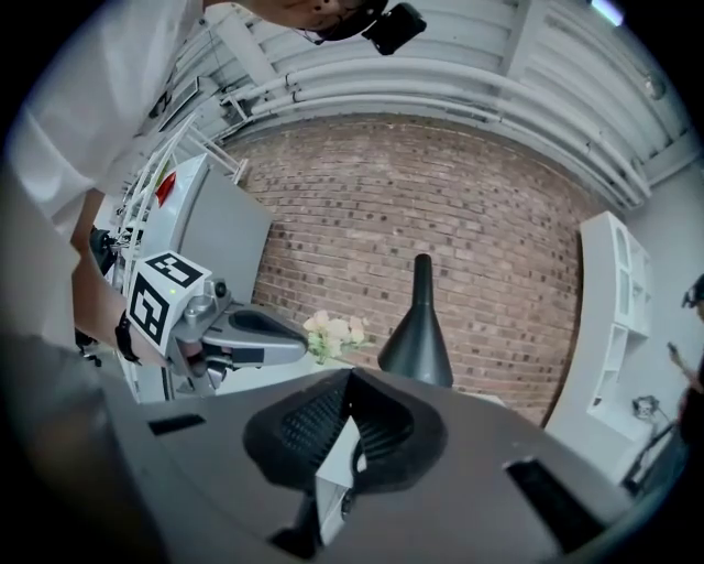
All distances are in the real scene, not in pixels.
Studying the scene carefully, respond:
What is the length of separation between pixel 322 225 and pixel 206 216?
0.618m

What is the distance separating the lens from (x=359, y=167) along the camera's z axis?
96.8 cm

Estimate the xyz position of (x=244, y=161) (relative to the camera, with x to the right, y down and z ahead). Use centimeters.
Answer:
(-93.8, -105.7, 112.9)

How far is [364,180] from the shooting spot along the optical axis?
0.949 m

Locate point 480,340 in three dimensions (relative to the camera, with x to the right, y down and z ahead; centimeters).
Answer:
(67.7, 31.2, 72.6)

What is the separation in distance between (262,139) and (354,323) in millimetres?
1958

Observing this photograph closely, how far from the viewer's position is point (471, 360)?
0.725 m

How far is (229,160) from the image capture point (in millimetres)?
1036

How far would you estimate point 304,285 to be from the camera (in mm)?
961

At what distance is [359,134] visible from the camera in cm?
100.6

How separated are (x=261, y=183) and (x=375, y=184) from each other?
932mm

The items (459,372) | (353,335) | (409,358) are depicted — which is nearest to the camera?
(409,358)

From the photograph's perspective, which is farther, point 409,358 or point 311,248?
point 311,248

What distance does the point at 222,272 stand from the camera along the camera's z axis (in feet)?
2.342

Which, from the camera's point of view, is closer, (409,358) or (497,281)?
(409,358)

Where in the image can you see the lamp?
(417,331)

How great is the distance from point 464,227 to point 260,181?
59.91 inches

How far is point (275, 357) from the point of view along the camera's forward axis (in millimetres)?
156
